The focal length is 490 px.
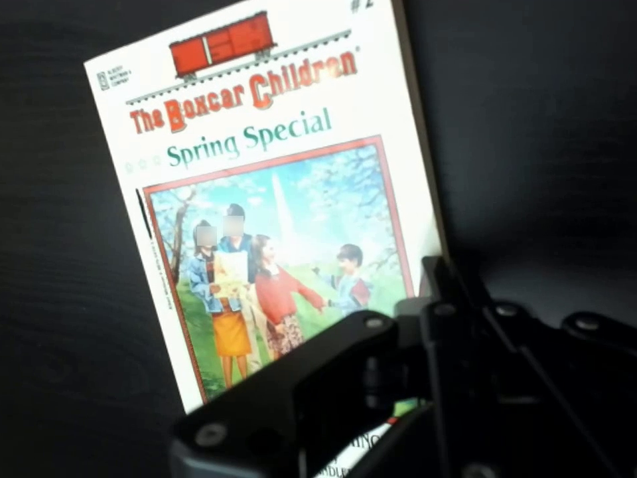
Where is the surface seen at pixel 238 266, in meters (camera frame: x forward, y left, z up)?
(0.203, 0.033, -0.011)

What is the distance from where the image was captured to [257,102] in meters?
0.183

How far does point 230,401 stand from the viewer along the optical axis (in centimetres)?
9.4

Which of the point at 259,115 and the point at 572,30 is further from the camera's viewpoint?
the point at 259,115

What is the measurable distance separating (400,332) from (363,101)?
0.082m

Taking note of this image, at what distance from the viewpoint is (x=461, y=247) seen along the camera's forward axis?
175 mm

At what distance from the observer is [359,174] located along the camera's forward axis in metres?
0.172

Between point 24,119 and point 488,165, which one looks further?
point 24,119

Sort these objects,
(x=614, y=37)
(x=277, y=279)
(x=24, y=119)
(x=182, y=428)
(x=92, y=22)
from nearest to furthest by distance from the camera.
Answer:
1. (x=182, y=428)
2. (x=614, y=37)
3. (x=277, y=279)
4. (x=92, y=22)
5. (x=24, y=119)

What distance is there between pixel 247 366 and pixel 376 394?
10.3cm

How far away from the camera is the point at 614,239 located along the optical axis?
154 millimetres

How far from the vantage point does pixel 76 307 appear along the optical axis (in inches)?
10.31

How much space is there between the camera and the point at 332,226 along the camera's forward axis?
0.181 metres

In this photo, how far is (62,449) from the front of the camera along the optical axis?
11.60 inches

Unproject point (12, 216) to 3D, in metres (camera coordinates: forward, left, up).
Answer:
(0.264, 0.157, 0.012)

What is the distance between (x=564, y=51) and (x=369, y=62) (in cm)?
6.2

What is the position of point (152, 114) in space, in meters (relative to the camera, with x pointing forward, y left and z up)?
(0.205, 0.068, 0.051)

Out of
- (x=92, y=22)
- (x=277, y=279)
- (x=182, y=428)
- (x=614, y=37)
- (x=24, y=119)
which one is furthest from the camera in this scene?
(x=24, y=119)

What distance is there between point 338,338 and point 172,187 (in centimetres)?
12.3

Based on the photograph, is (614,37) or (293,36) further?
(293,36)

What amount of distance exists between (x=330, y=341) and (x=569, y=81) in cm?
11.3

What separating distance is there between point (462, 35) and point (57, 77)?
181 mm

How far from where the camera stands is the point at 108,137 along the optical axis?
223mm
